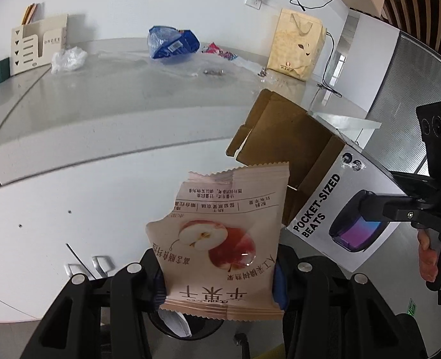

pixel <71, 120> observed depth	146 mm.
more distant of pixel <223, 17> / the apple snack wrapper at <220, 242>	Pixel <223, 17>.
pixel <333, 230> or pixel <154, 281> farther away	Pixel <333, 230>.
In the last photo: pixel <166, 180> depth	286 mm.
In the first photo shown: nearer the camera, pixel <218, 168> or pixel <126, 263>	Pixel <218, 168>.
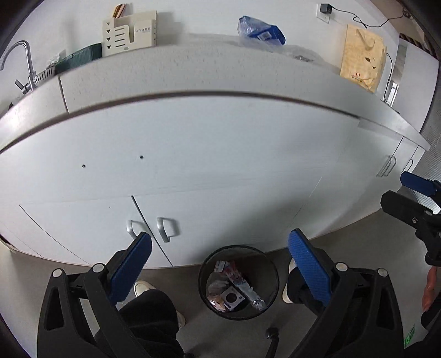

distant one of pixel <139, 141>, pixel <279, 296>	Pixel <279, 296>.
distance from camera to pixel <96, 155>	176 mm.
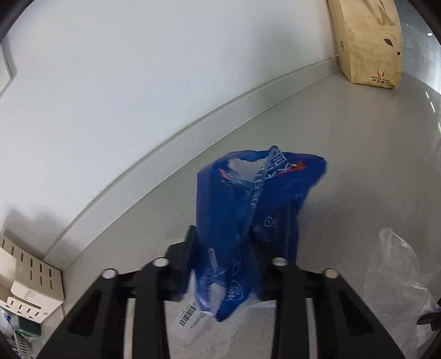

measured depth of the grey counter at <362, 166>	188 mm.
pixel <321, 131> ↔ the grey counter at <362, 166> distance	96 mm.
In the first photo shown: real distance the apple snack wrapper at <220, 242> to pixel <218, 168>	255 mm.
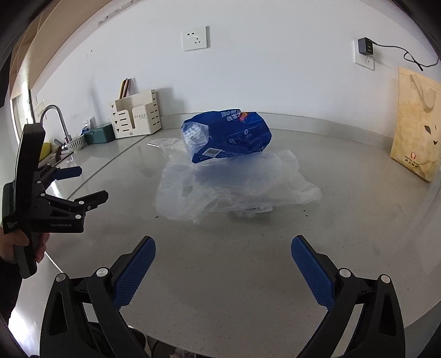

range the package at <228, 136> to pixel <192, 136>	73 mm.
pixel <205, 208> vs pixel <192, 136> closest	Pixel <205, 208>.
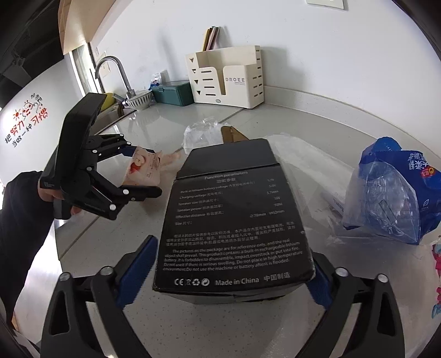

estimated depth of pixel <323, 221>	158 mm.
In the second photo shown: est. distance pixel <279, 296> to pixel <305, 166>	668 mm.
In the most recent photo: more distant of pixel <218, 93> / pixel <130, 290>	Pixel <218, 93>.
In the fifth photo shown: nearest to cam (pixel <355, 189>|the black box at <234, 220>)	The black box at <234, 220>.
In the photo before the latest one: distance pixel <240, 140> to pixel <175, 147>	190 mm.
